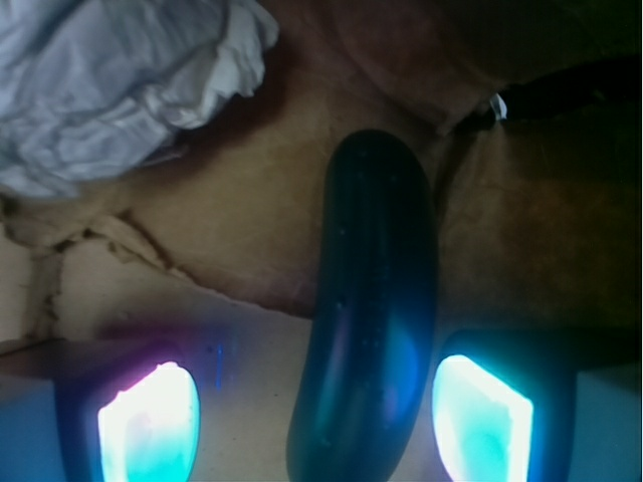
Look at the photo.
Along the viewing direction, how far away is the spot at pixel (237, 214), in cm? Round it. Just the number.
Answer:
8
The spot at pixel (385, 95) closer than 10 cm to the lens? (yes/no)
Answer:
Yes.
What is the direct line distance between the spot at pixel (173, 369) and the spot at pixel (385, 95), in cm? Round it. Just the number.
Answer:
8
